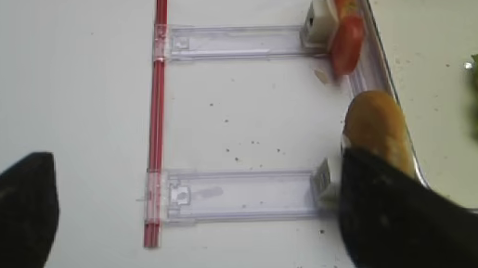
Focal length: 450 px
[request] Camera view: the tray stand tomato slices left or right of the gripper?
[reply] Right.
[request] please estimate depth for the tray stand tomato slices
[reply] 353 mm.
